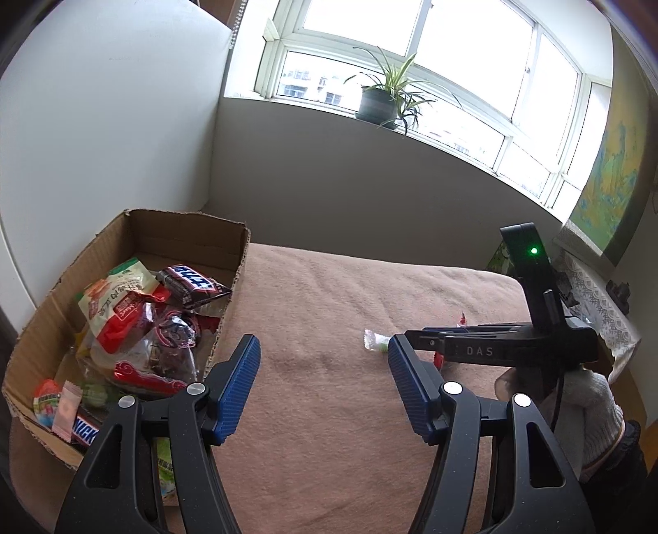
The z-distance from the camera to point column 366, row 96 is 25.0 inches.
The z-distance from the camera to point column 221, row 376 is 3.2 inches.
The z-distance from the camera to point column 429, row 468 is 6.2 inches.
